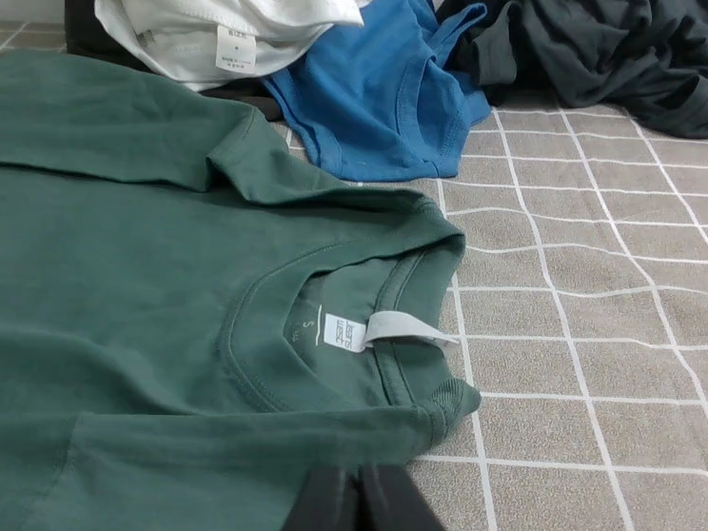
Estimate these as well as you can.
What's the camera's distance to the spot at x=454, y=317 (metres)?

0.405

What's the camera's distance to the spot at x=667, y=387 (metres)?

0.370

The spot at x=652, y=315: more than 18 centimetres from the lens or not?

Yes

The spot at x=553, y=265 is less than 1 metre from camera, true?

Yes

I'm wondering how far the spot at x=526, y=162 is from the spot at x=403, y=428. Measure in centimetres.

27.1

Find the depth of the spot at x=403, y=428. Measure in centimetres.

32.3

